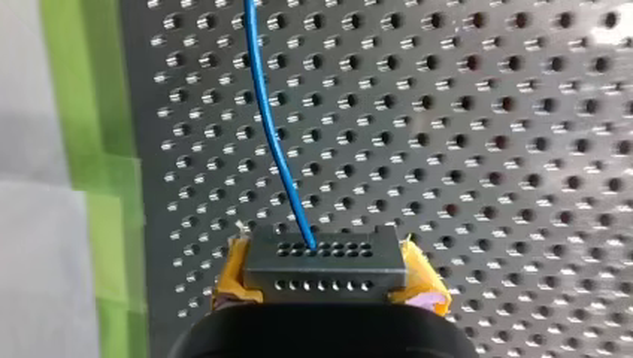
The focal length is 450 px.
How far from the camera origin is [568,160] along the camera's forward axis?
0.24 m

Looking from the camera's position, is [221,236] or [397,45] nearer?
[397,45]

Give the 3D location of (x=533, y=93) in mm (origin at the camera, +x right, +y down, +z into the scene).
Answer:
(109, -50, 228)

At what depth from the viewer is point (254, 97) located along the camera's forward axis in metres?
0.26

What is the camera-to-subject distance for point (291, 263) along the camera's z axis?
0.367 ft

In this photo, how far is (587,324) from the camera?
264mm

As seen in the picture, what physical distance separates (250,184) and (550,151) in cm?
16.8

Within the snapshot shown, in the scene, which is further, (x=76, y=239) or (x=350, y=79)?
(x=76, y=239)

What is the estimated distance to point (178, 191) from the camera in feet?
0.94

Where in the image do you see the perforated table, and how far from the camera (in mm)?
(485, 149), 242 mm

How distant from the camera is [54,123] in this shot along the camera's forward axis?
28.6 cm

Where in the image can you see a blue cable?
[272, 140]

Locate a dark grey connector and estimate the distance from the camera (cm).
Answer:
(324, 261), 11.2 cm

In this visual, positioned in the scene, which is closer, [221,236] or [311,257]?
[311,257]

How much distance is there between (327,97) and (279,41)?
39mm

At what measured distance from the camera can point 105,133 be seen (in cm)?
28.1

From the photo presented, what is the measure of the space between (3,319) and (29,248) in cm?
8.7

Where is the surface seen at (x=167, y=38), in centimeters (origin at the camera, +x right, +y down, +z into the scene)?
(-8.5, -8.6, 25.4)

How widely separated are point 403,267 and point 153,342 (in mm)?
279

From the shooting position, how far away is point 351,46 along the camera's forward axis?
0.24 meters
